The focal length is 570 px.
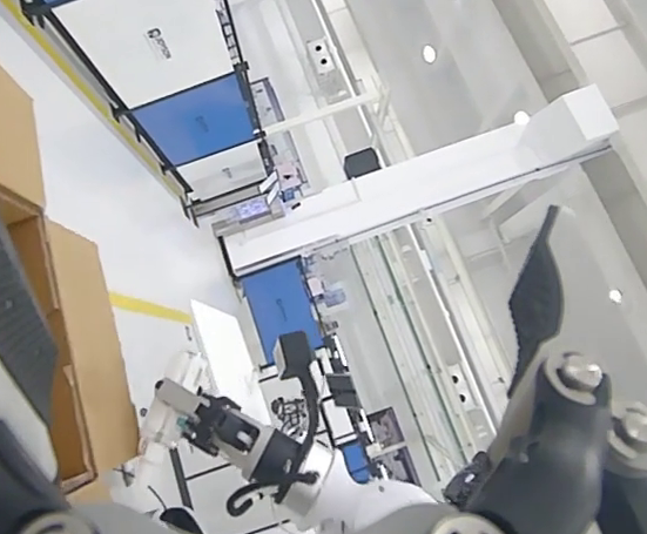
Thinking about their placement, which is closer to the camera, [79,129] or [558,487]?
[558,487]

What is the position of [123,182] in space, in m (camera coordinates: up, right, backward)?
(0.594, -1.411, -3.843)

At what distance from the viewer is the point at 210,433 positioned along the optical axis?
55.2cm

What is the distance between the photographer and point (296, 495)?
0.55m

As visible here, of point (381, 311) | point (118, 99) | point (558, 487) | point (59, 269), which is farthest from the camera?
point (381, 311)

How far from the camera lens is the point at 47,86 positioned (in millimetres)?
2821

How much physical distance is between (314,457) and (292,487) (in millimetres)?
34

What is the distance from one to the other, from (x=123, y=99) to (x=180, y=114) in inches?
22.23

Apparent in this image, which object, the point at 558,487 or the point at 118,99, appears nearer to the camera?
the point at 558,487

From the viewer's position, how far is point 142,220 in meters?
4.00

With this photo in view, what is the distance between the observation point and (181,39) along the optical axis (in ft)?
11.45

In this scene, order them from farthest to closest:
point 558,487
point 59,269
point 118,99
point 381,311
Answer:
1. point 381,311
2. point 118,99
3. point 59,269
4. point 558,487

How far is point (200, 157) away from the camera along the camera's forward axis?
5.23 meters

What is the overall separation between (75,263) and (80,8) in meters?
3.03

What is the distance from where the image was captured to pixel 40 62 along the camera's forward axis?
109.87 inches

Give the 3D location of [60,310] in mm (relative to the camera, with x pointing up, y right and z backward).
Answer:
(-38, -222, -463)

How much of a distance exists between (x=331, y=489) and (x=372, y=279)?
6.83 meters

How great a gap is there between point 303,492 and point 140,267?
10.789ft

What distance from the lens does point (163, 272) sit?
4160mm

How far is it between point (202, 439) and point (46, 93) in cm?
281.0

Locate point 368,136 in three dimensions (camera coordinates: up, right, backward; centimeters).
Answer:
(164.0, 57.2, -701.3)

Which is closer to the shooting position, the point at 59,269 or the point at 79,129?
the point at 59,269

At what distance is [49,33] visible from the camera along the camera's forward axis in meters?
2.98
